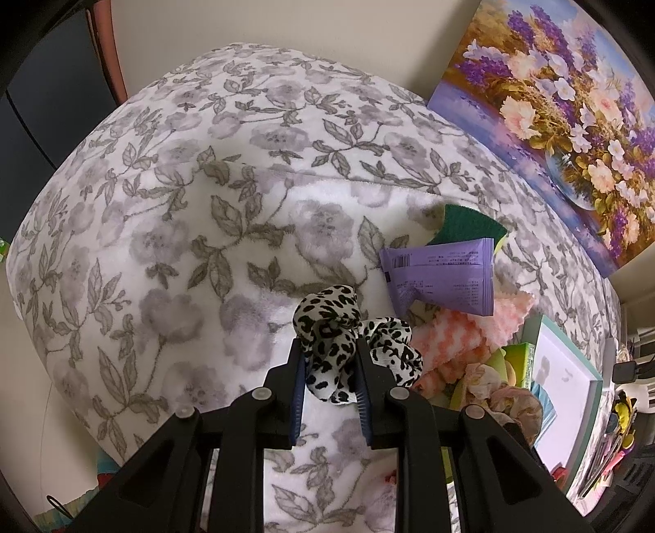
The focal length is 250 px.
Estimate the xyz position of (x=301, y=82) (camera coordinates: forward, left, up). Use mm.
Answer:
(322, 41, 331)

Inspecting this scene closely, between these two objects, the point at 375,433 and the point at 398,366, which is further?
the point at 398,366

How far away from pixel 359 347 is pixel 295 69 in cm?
48.0

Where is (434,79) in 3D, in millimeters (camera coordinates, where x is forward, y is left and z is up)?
(342, -212, 398)

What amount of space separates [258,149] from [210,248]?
13.5 cm

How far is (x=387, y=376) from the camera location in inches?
3.48

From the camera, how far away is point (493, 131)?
31.5cm

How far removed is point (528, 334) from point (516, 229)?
0.483 ft

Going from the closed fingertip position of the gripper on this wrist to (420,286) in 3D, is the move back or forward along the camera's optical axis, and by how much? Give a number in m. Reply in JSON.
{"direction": "forward", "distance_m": 0.064}

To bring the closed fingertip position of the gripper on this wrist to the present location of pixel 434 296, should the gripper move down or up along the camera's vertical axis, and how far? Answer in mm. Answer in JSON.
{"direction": "up", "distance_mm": 23}

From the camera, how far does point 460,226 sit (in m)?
0.229

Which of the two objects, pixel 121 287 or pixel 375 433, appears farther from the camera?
pixel 121 287

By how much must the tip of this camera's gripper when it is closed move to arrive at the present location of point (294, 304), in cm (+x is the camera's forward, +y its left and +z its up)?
(8.3, 2.7, 1.5)

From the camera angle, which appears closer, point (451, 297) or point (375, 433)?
point (375, 433)

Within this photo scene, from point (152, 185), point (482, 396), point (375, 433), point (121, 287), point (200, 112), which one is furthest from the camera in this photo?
point (200, 112)

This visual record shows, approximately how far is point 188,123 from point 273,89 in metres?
0.142

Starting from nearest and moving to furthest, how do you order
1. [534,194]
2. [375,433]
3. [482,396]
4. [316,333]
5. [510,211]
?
[375,433] → [316,333] → [482,396] → [510,211] → [534,194]

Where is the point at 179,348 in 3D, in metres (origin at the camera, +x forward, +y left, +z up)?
(0.185, 0.126, -0.058)

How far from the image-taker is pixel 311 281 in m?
0.222

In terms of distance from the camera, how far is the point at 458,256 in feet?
0.591

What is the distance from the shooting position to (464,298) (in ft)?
0.586

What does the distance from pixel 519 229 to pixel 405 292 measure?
0.232 m

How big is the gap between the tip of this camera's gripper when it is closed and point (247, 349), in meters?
0.094

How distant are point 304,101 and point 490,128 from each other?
12.78 inches

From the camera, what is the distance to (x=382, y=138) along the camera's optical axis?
29.8cm

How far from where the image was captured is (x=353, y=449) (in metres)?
0.181

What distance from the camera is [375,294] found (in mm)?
227
